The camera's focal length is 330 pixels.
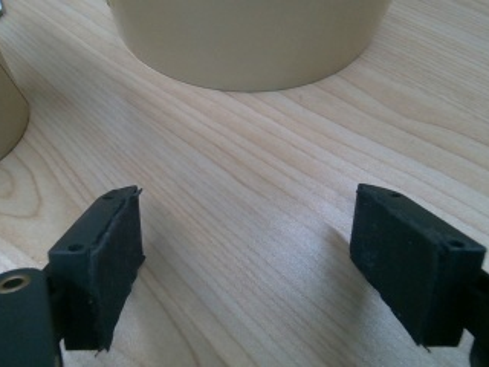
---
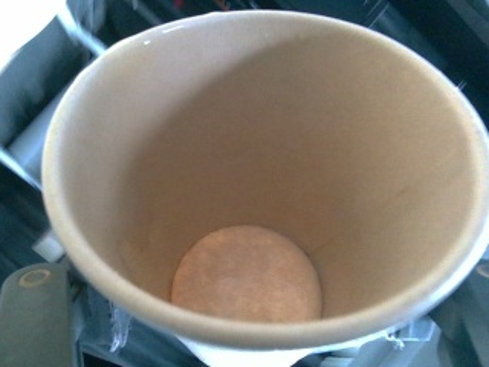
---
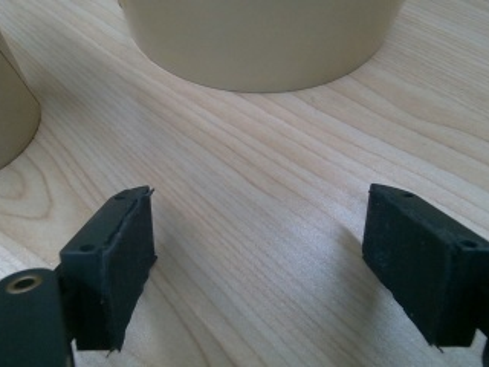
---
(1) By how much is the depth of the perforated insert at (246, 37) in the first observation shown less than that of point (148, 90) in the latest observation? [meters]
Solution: 0.021 meters.
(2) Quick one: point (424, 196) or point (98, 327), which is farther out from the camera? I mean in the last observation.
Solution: Point (424, 196).
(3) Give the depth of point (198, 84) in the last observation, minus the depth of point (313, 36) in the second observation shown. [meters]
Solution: 0.054 meters.
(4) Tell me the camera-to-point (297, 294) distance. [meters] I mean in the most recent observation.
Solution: 0.101 meters.
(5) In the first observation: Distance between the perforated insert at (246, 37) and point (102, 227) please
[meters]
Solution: 0.086 meters.
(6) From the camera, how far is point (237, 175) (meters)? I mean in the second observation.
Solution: 0.146 meters.
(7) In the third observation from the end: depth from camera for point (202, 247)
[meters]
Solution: 0.107 meters.
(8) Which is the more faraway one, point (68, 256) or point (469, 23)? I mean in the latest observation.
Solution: Point (469, 23).
